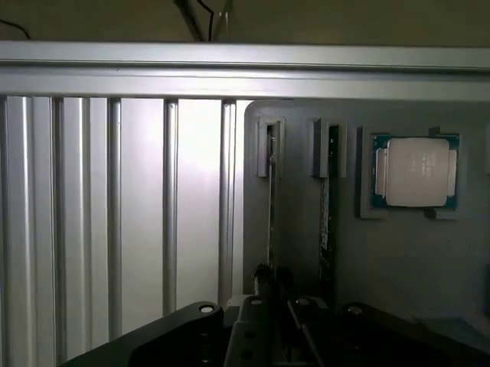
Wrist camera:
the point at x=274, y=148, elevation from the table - 3.0 centimeters
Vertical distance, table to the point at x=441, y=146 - 2.4 centimeters
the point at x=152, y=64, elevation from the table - 0.0 centimeters
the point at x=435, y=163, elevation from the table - 2.4 centimeters
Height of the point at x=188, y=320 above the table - 11.8 centimeters
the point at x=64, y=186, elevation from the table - 0.0 centimeters
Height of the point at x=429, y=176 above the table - 2.4 centimeters
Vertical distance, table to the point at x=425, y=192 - 2.4 centimeters
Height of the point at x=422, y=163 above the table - 2.4 centimeters
